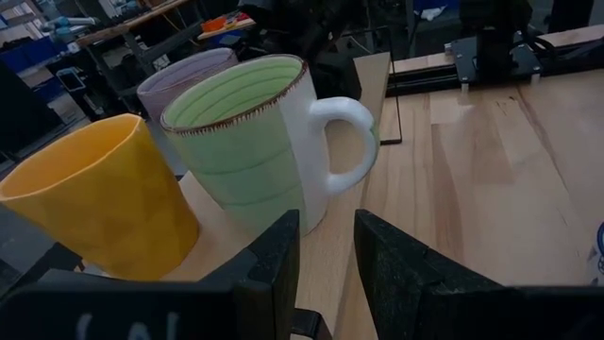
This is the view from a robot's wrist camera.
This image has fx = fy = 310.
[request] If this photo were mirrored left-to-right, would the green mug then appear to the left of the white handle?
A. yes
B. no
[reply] B
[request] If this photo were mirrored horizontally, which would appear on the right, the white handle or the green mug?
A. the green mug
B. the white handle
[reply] A
